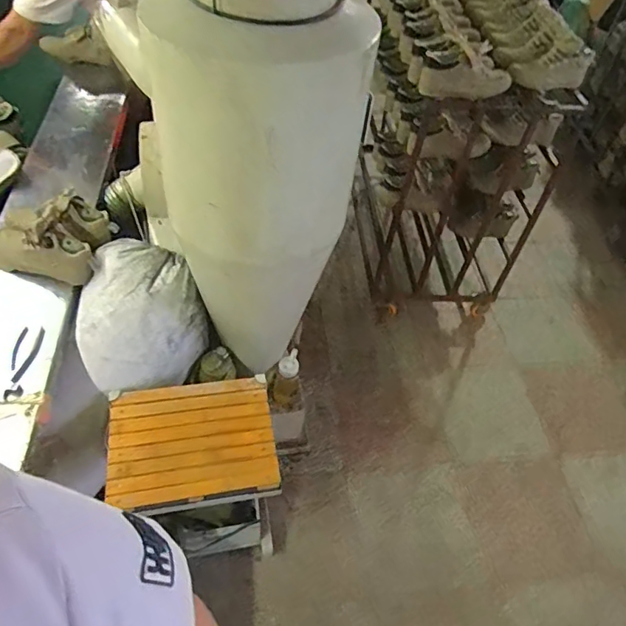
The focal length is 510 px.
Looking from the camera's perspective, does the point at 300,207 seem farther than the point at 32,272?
No

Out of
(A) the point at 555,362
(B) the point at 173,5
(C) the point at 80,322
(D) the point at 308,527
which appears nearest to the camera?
(B) the point at 173,5

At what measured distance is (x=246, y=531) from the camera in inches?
56.81

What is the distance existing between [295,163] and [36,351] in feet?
2.36

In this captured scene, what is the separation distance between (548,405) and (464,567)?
720 mm

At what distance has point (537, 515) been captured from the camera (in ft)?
5.45

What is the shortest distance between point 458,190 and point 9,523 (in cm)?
184.8

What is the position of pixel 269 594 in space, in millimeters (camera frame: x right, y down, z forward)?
(-127, 812, 1467)

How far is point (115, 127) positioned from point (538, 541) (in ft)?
6.26

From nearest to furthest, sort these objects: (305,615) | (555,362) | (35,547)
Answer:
1. (35,547)
2. (305,615)
3. (555,362)

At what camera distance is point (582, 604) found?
148.5 cm

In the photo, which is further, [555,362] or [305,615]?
[555,362]

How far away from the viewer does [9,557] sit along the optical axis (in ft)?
0.61

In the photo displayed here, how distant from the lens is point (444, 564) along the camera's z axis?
60.26 inches

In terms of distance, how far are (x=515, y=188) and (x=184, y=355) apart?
4.387 feet

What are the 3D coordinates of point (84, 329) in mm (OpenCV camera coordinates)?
(-532, 39, 1186)

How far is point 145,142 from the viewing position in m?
1.37

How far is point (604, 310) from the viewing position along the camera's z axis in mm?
2366

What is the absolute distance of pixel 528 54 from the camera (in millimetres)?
1574

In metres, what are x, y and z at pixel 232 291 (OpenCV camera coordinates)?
(-0.182, -0.050, 1.157)

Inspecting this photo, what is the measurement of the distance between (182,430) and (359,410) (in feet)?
2.77

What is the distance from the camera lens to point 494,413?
6.295 ft

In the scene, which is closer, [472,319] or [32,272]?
[32,272]
